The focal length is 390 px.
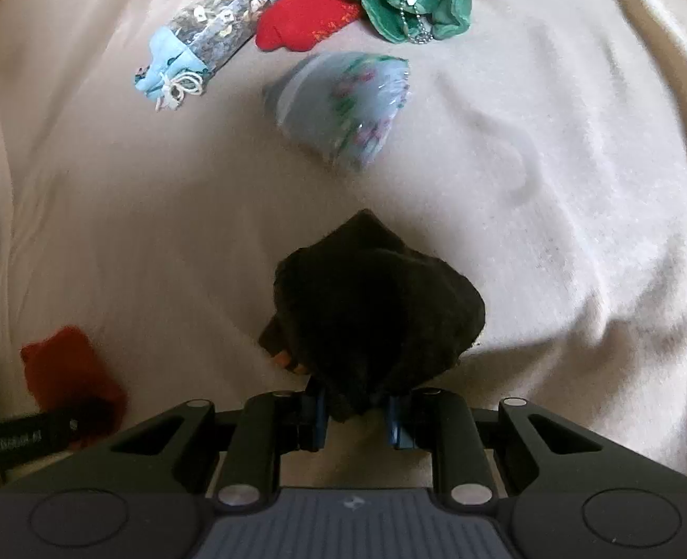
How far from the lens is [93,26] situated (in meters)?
0.247

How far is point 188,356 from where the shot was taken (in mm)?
175

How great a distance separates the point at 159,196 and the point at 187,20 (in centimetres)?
10.8

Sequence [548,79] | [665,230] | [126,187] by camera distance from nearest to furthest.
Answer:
[665,230] < [548,79] < [126,187]

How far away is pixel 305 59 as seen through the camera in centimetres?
19.1

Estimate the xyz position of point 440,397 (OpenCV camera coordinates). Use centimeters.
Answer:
(2.4, 2.9, 9.1)

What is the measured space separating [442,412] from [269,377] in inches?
3.75

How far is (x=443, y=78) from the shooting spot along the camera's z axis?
0.176m

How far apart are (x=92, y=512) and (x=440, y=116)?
0.192 metres

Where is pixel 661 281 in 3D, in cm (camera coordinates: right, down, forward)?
(13.4, 0.0, 12.2)

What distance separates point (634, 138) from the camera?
0.138m

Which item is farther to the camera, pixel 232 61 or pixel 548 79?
pixel 232 61

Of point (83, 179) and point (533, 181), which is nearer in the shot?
point (533, 181)

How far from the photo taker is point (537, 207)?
0.482ft

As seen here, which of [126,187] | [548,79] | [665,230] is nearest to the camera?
[665,230]

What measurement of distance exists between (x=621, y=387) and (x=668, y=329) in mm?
34

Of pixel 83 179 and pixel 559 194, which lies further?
pixel 83 179

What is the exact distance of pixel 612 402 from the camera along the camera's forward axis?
0.386ft

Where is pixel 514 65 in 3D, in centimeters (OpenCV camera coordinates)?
(9.0, -11.4, 16.7)

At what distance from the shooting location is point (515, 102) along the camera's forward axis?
162mm

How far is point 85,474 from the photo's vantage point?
0.051 m

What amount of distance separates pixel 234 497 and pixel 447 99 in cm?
18.5

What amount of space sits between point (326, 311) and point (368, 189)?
86 mm
